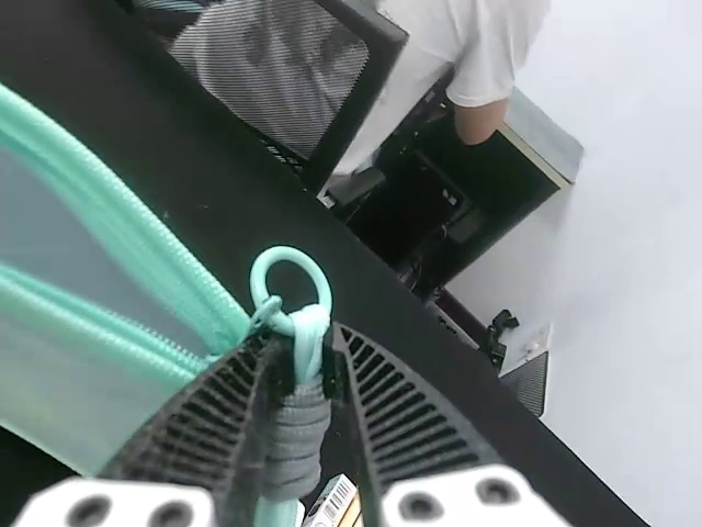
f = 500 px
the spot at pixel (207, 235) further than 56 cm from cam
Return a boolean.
false
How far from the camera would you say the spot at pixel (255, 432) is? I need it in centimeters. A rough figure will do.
9 cm
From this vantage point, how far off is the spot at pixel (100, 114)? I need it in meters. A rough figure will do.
0.45 m
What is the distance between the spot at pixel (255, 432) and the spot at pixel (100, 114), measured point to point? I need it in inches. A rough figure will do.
17 in
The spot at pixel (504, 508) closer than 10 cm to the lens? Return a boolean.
true
